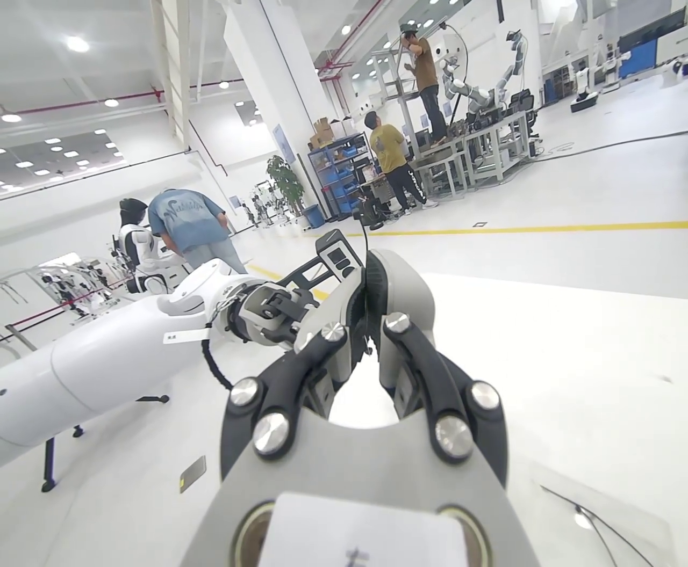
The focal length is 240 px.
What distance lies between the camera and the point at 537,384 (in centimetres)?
36.1

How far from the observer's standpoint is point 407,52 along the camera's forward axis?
3.52m

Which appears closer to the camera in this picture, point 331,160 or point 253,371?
point 253,371

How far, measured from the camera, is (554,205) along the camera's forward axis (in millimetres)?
2366

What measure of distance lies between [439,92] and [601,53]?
367.8 cm

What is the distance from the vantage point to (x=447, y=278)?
704 millimetres

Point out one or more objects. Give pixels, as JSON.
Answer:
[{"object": "thin black plastic zip tie", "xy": [365, 233]}]

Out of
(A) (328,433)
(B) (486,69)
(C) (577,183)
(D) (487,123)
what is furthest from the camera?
(B) (486,69)

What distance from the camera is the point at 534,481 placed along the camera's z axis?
10.73 inches

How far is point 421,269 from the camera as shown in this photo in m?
2.27

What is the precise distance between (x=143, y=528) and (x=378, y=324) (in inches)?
73.54

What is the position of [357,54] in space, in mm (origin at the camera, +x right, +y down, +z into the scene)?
(-178, -5444, 6183)

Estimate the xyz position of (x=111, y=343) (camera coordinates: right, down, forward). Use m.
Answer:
(-0.246, 0.077, 0.233)

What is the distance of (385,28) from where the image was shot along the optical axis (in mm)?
5689

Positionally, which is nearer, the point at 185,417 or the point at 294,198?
the point at 185,417

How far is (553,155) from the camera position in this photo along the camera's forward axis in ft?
12.12

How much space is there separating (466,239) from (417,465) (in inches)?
104.59

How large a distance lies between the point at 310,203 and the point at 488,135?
3.64 metres
